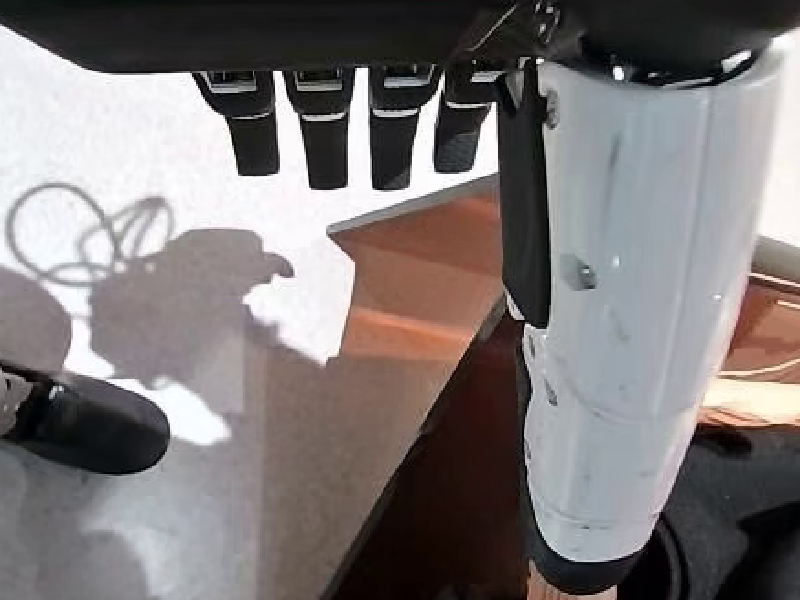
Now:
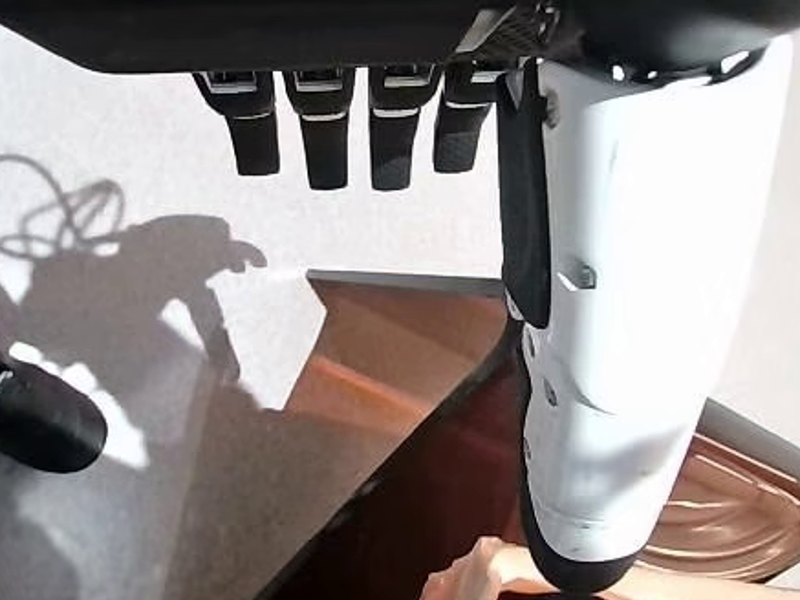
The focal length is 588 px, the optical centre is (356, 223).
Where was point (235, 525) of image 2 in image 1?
[315, 487]
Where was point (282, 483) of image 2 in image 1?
[352, 437]
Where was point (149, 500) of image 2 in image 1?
[227, 479]
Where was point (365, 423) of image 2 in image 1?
[416, 362]
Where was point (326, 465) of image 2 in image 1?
[390, 411]
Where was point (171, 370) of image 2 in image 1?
[218, 352]
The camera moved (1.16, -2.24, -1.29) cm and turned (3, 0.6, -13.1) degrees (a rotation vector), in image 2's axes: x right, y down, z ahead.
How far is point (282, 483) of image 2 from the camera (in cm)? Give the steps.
Same point in image 1: (352, 437)
Lens distortion: small
Without the rotation = (352, 437) rotated by (-3, -0.6, 13.1) degrees = (293, 465)
Disparity in y = 465 − 483 = -18 px
Pixels from centre = 465 − 223 = 242 px
Depth = (focal length × move down − pixels from centre × move ahead) / disparity = (588 × (-2.24) − 242 × (-1.29)) / (-18) = (-1317.12 − (-312.18)) / (-18) = -1004.94 / (-18) = 55.8 cm
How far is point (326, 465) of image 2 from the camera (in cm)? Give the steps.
Same point in image 1: (390, 411)
Lens distortion: small
Without the rotation = (390, 411) rotated by (-3, -0.6, 13.1) degrees = (337, 447)
Disparity in y = 447 − 465 = -18 px
Pixels from centre = 447 − 223 = 224 px
Depth = (focal length × move down − pixels from centre × move ahead) / disparity = (588 × (-2.24) − 224 × (-1.29)) / (-18) = (-1317.12 − (-288.96)) / (-18) = -1028.16 / (-18) = 57.1 cm
